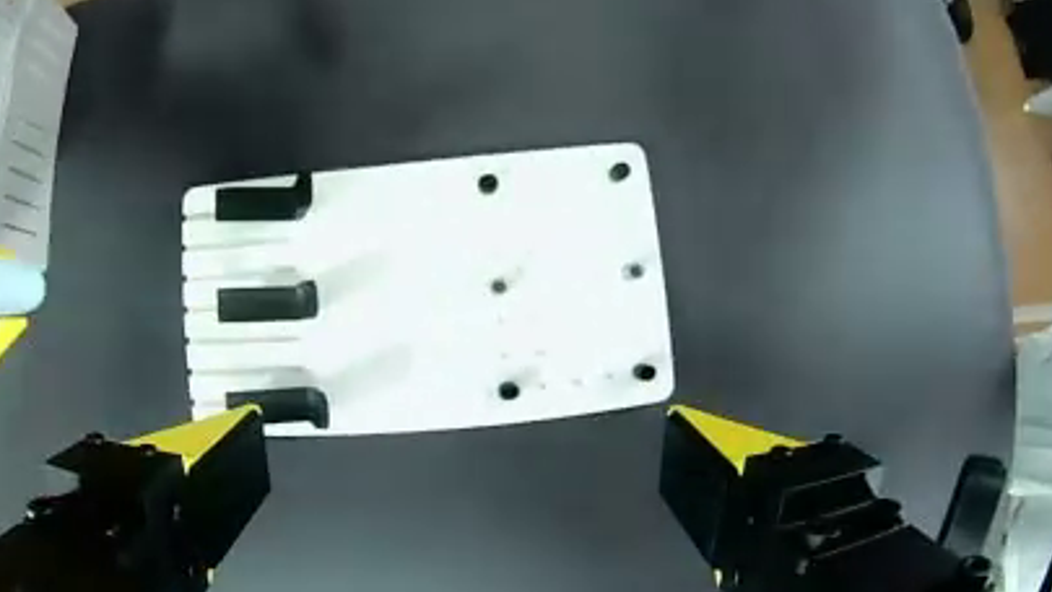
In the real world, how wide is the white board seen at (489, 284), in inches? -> Roughly 6.2 in.
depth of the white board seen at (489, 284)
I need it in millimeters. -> About 316 mm from the camera.
